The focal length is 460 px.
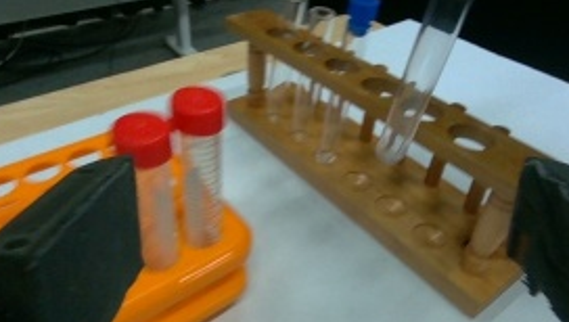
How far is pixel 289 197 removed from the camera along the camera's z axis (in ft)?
1.006

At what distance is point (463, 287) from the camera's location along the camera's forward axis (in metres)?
0.235

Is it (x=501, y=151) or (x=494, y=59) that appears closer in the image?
(x=501, y=151)

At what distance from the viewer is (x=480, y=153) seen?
21.0 cm

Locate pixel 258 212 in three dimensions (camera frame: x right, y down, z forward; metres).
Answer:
(-0.017, 0.033, 0.293)

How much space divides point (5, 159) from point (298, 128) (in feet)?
0.694

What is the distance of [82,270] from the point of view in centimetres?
7.2

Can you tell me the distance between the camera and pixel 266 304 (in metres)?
0.239

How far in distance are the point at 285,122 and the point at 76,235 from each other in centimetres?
28.8

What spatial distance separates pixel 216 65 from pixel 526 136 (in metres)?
0.313

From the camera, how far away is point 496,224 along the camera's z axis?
220mm

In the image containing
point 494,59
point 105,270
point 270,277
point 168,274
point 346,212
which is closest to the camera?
point 105,270

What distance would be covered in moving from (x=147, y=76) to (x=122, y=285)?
0.419 meters

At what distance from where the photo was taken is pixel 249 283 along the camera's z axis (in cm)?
24.9

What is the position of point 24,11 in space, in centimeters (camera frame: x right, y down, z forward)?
(-85.4, -49.0, 148.0)

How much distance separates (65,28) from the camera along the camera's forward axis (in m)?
2.021

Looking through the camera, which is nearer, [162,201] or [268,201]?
[162,201]

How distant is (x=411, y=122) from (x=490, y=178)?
4.6 centimetres

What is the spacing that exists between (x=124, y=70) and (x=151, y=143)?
68.81 inches

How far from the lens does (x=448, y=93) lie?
0.427 m

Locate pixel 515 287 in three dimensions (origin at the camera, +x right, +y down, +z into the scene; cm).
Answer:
(13.1, 7.2, 25.5)

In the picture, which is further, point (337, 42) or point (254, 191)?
point (337, 42)

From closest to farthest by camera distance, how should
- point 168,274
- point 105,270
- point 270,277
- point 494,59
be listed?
point 105,270 → point 168,274 → point 270,277 → point 494,59
